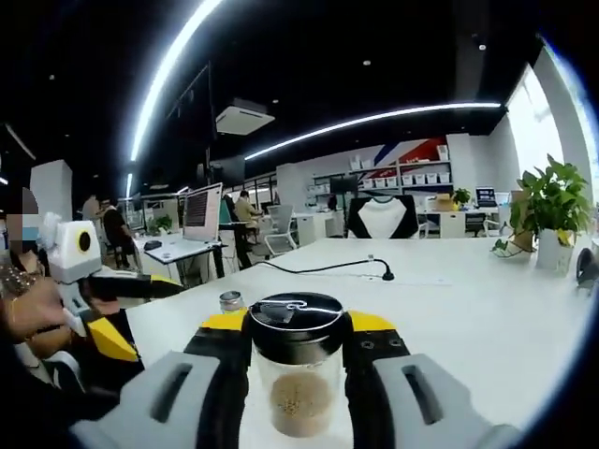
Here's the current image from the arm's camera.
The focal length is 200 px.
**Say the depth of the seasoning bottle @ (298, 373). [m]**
0.08

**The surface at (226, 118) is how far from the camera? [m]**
2.73

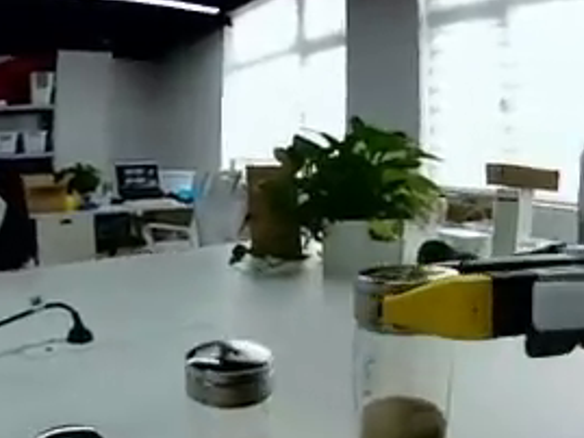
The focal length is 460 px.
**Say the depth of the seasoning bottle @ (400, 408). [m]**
0.20

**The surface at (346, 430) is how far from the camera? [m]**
0.39

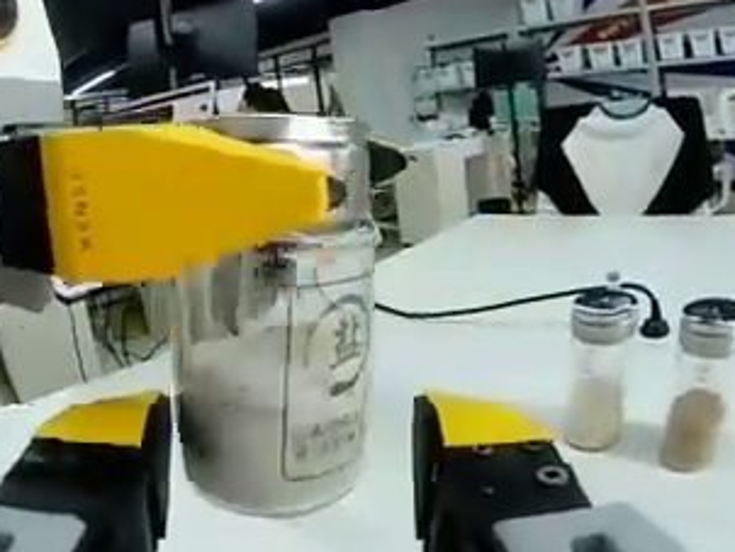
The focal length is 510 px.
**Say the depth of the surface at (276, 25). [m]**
5.40

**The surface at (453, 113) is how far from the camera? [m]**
5.50

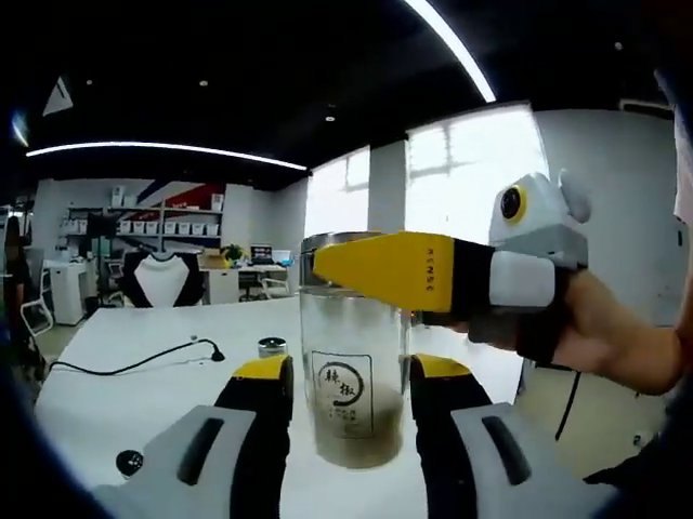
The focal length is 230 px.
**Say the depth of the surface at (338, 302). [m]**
0.08

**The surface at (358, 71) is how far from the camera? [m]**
1.82

